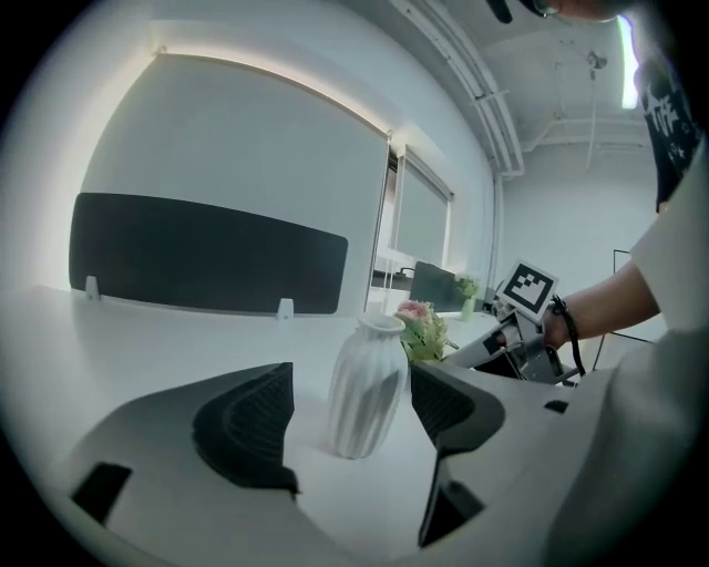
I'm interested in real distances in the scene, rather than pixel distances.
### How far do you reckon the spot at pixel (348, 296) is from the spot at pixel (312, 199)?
0.428 m

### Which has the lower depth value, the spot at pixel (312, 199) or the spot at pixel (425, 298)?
the spot at pixel (312, 199)

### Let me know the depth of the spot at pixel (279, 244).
0.390 m

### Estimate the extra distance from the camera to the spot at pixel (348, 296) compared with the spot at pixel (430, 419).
0.679 m

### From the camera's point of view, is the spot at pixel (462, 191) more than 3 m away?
no

